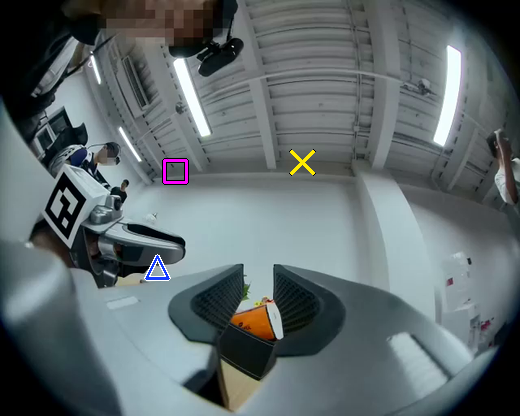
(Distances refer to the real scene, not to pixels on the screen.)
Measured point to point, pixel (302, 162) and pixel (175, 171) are 3.2 m apart.
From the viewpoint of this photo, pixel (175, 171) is 2.9 m away.
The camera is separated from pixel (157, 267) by 1.3 m.
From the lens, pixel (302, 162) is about 1.9 m away.
